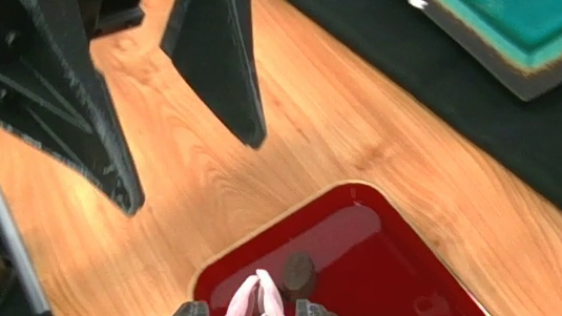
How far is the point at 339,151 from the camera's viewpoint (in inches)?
22.26

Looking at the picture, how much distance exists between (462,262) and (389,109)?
15.2 cm

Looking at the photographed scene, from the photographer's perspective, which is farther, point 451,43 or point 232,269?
point 451,43

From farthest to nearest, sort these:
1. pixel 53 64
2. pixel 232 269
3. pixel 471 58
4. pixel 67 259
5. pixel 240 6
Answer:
pixel 471 58, pixel 67 259, pixel 232 269, pixel 240 6, pixel 53 64

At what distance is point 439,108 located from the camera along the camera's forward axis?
561mm

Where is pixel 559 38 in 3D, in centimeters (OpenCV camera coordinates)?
(22.5, -9.5, 57.4)

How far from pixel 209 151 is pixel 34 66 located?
1.052 ft

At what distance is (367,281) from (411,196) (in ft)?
0.265

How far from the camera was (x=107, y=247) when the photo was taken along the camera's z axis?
1.794 feet

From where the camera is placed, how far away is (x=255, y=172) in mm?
566

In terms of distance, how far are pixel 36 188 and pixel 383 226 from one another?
30.7cm

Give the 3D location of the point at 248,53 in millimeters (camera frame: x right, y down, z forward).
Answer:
(-15, -47, 321)

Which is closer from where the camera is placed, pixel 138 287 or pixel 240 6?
pixel 240 6

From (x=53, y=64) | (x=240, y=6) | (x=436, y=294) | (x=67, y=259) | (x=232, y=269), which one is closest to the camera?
(x=53, y=64)

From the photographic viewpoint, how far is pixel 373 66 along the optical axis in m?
0.609

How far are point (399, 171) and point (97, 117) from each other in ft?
1.078

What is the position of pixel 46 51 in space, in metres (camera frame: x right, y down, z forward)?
(-0.090, -0.040, 0.262)

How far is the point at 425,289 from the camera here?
48.2 centimetres

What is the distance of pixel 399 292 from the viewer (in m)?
0.484

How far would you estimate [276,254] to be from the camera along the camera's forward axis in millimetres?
515

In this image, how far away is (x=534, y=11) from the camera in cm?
59.6

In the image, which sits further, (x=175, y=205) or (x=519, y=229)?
(x=175, y=205)

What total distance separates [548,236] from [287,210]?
19.2 cm
